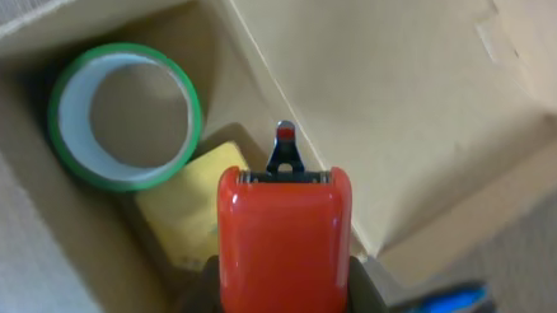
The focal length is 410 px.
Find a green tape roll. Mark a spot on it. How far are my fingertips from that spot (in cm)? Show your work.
Where the fingertips would meet: pixel (284, 275), depth ≈ 9.5 cm
Green tape roll: pixel (98, 168), depth ≈ 26.0 cm
Ahead = object depth - fingertip depth = 26.0 - 9.5 = 16.5 cm
Right of the fingertips ≈ -11.8 cm
Down from the fingertips ≈ -0.6 cm
Distance = √(ahead² + right² + down²) = √(16.5² + (-11.8)² + (-0.6)²) = 20.3 cm
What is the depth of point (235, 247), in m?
0.070
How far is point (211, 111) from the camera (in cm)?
30.7
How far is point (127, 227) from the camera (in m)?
0.284
